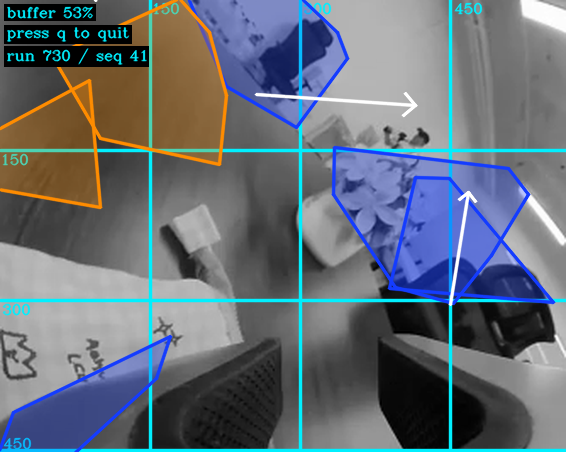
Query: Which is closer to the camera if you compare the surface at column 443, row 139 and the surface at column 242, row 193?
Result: surface at column 242, row 193
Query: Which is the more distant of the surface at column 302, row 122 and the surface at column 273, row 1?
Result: surface at column 302, row 122
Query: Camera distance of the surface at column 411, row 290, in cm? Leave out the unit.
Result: 73
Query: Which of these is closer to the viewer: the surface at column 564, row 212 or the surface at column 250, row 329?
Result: surface at column 250, row 329
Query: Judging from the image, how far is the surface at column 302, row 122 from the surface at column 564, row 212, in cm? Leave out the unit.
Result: 502
